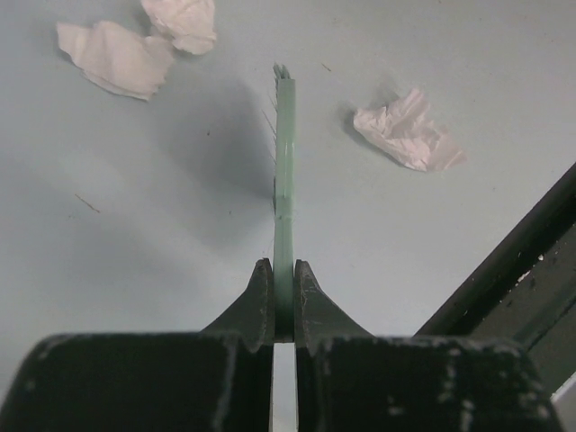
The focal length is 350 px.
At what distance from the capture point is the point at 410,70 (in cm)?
31.6

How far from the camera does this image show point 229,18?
0.298 m

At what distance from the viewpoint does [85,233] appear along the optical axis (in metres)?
0.314

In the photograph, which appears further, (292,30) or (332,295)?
(332,295)

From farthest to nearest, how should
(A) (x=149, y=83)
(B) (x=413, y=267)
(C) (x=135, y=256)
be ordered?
1. (B) (x=413, y=267)
2. (C) (x=135, y=256)
3. (A) (x=149, y=83)

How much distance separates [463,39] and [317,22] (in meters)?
0.135

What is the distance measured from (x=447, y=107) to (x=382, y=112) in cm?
6.2

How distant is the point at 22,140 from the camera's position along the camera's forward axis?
0.299 meters

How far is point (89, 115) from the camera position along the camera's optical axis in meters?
0.300

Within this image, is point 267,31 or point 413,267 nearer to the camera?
point 267,31

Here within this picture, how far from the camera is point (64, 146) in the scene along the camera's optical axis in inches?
11.89

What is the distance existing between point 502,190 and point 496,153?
0.037 metres

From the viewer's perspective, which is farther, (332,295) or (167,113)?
(332,295)

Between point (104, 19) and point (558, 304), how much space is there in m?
0.505

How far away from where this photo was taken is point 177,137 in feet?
1.011

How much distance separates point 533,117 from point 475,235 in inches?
4.88

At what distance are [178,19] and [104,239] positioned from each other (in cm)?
20.2

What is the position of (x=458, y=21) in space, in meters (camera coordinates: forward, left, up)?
(0.314, -0.151, 0.178)

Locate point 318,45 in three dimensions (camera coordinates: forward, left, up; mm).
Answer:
(307, -24, 152)

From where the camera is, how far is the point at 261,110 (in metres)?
0.310

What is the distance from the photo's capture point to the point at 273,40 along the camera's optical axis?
30.3 cm

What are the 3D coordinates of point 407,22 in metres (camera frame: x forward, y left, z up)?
(0.310, -0.103, 0.174)

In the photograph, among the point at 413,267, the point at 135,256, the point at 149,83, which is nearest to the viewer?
the point at 149,83
